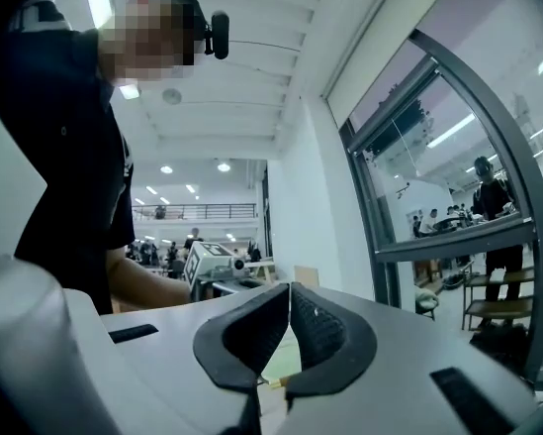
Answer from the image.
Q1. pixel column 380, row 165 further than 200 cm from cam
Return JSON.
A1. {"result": false}

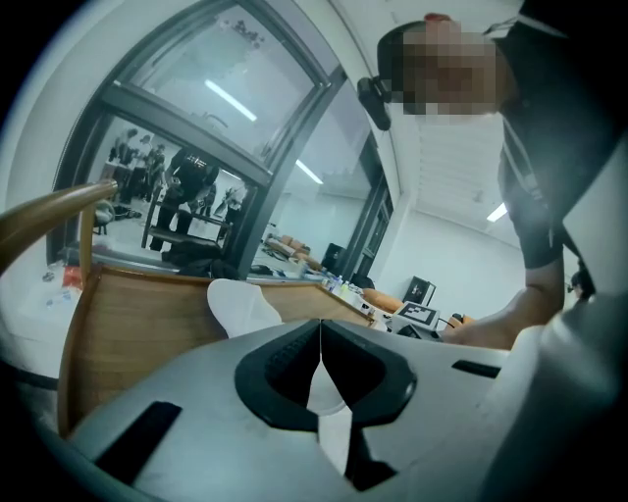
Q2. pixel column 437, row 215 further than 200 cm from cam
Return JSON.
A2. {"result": true}

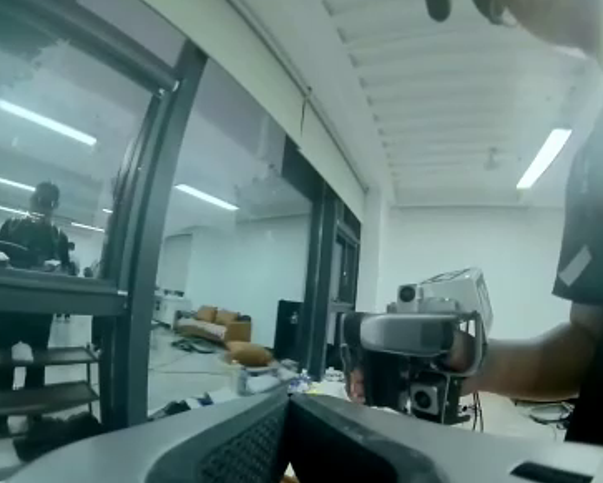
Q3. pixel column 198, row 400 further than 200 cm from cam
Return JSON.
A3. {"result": false}

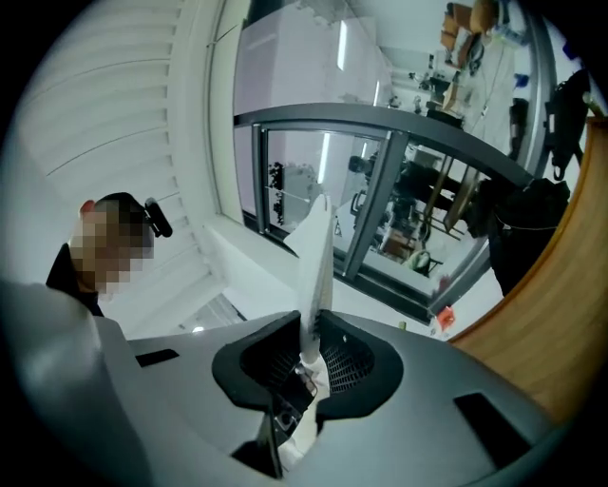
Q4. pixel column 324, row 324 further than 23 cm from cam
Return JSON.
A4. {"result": false}

